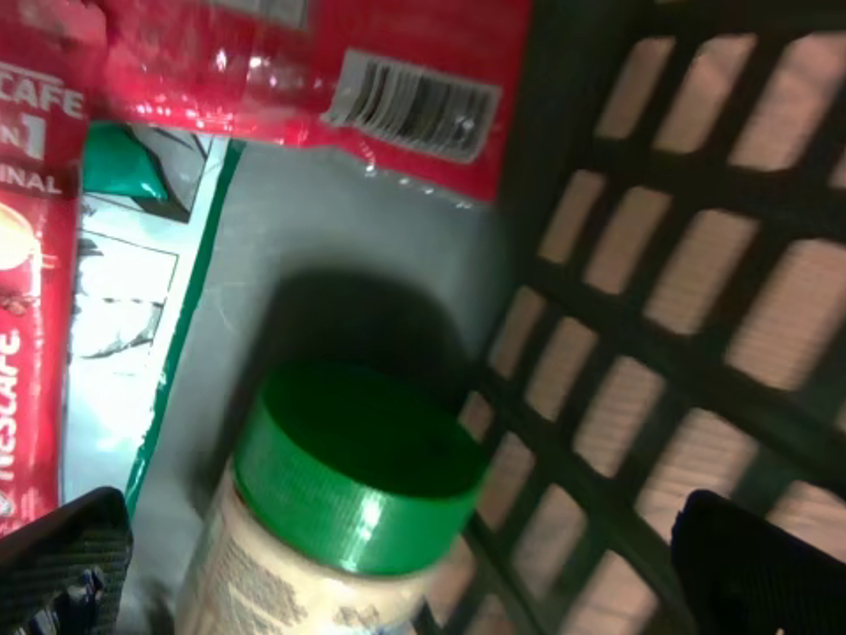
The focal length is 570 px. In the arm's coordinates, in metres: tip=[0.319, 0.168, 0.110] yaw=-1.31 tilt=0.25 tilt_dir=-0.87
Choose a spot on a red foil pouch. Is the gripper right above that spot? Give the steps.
Red foil pouch: at (7, 53)
Where the gripper would land: (324, 313)
Error right in the image ≈ -0.068 m
Error up in the image ≈ 0.076 m
Image right, in the arm's axes = (cos(yaw), sin(yaw)) = (cos(-1.31), sin(-1.31)) = (0.258, -0.966)
Image up, in the arm's axes = (-sin(yaw), cos(yaw)) = (0.966, 0.258)
Move = error right * image right + error up * image up = -0.068 * (0.258, -0.966) + 0.076 * (0.966, 0.258) = (0.056, 0.085) m
Target = tip + move = (0.319, 0.168) + (0.056, 0.085) = (0.375, 0.253) m
Distance to move = sqrt(0.056^2 + 0.085^2) = 0.102 m
Lined up (within 0.02 m)? 0.102 >= 0.02, so no
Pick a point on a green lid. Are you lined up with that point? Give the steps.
Green lid: at (360, 464)
Where the gripper would land: (324, 313)
Error right in the image ≈ 0.003 m
Error up in the image ≈ -0.024 m
Image right, in the arm's axes = (cos(yaw), sin(yaw)) = (cos(-1.31), sin(-1.31)) = (0.258, -0.966)
Image up, in the arm's axes = (-sin(yaw), cos(yaw)) = (0.966, 0.258)
Move = error right * image right + error up * image up = 0.003 * (0.258, -0.966) + (-0.024) * (0.966, 0.258) = (-0.022, -0.009) m
Target = tip + move = (0.319, 0.168) + (-0.022, -0.009) = (0.297, 0.159) m
Distance to move = sqrt((-0.022)^2 + (-0.009)^2) = 0.024 m
Lined up (within 0.02 m)? 0.024 >= 0.02, so no
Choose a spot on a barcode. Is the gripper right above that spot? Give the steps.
Barcode: at (411, 104)
Where the gripper would land: (324, 313)
Error right in the image ≈ 0.023 m
Error up in the image ≈ 0.065 m
Image right, in the arm's axes = (cos(yaw), sin(yaw)) = (cos(-1.31), sin(-1.31)) = (0.258, -0.966)
Image up, in the arm's axes = (-sin(yaw), cos(yaw)) = (0.966, 0.258)
Move = error right * image right + error up * image up = 0.023 * (0.258, -0.966) + 0.065 * (0.966, 0.258) = (0.069, -0.005) m
Target = tip + move = (0.319, 0.168) + (0.069, -0.005) = (0.388, 0.163) m
Distance to move = sqrt(0.069^2 + (-0.005)^2) = 0.069 m
Lined up (within 0.02 m)? 0.069 >= 0.02, so no
